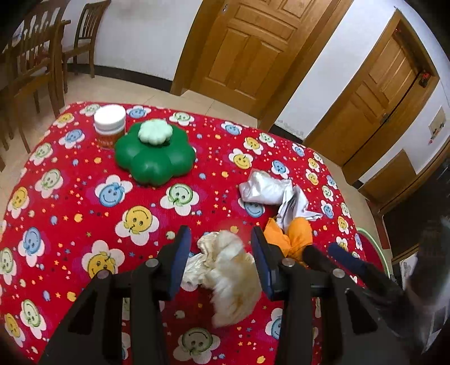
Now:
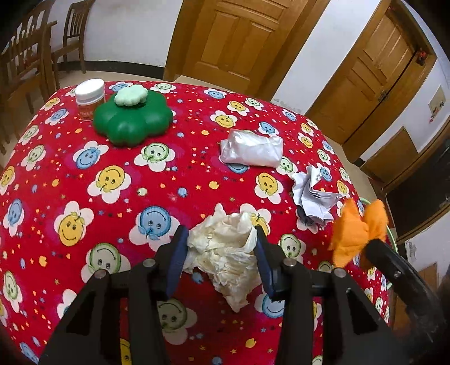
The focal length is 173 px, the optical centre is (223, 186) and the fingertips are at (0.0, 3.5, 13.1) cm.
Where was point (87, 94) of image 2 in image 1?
[108, 124]
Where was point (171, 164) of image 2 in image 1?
[195, 207]
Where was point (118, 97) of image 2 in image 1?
[142, 132]
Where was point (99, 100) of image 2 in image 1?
[121, 131]
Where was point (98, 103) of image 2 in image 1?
[120, 134]
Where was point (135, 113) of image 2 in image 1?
[160, 152]
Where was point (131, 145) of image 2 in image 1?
[156, 185]
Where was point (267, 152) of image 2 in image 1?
[280, 192]
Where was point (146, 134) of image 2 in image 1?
[171, 175]
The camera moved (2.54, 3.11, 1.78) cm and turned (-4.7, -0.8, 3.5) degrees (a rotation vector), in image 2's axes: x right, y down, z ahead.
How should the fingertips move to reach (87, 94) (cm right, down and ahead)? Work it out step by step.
Match in image 1: (108, 124)
Lens distortion: too large to triangulate
Depth ≈ 13.0 cm
Right of the camera ≈ -15.4 cm
Down from the camera ≈ -10.4 cm
From the fingertips = (right, down, depth) − fingertips = (-15.4, -10.4, 13.0) − (0.0, 3.5, 13.1) = (-15.4, -13.9, -0.1) cm
Between the fingers? no
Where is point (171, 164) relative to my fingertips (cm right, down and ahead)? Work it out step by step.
Match in image 1: (195, 207)
Lens distortion: too large to triangulate
Depth ≈ 16.2 cm
Right of the camera ≈ -5.1 cm
Down from the camera ≈ -2.1 cm
From the fingertips = (right, down, depth) − fingertips = (-5.1, -2.1, 16.2) − (0.0, 3.5, 13.1) = (-5.1, -5.6, 3.1) cm
Between the fingers? no
